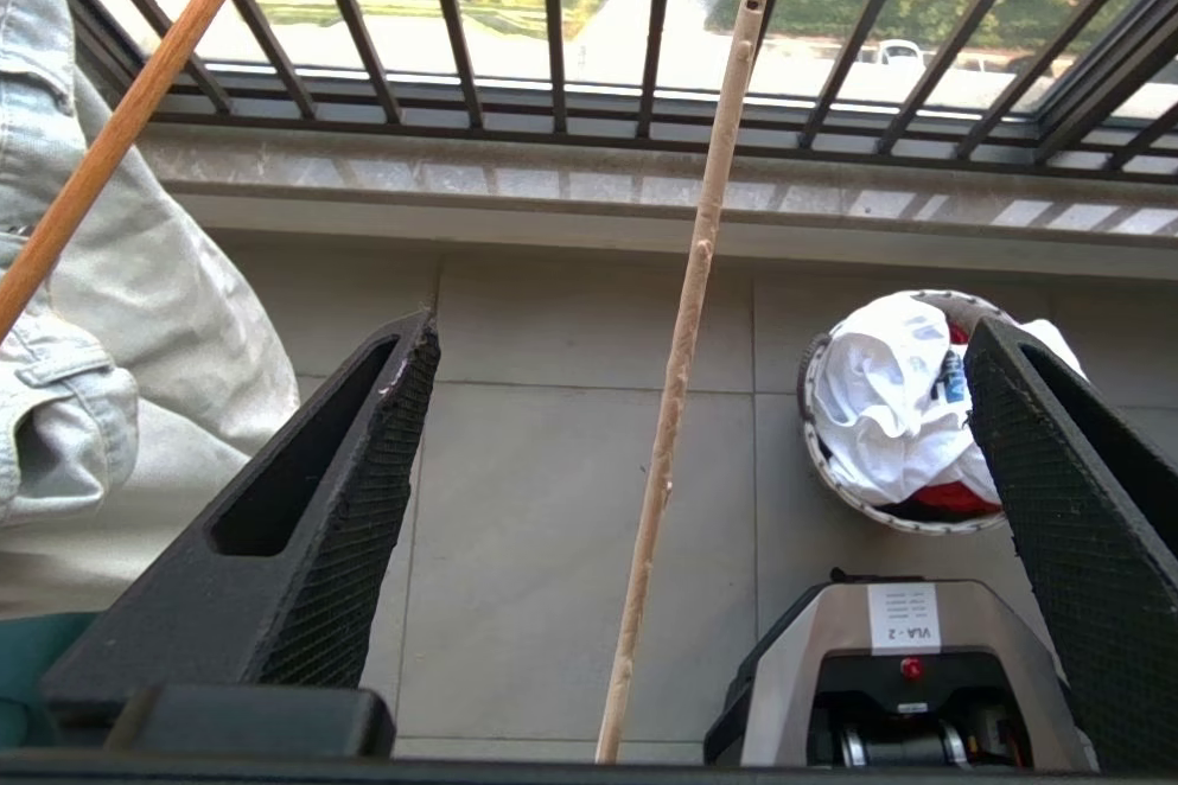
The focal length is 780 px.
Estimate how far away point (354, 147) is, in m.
1.189
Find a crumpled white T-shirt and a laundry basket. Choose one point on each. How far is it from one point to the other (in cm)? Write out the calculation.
Crumpled white T-shirt: at (897, 407), depth ~ 102.2 cm
Laundry basket: at (825, 452), depth ~ 108.6 cm
Gap in the image plane ~ 10.4 cm
Depth gap = 108.6 - 102.2 = 6.4 cm
Straight-line distance = sqrt(gap in the image plane**2 + depth gap**2) = sqrt(10.4**2 + 6.4**2) = 12.2 cm
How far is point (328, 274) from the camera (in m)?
1.401
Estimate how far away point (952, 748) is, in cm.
109.3
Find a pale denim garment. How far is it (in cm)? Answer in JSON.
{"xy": [177, 311], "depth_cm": 61.7}
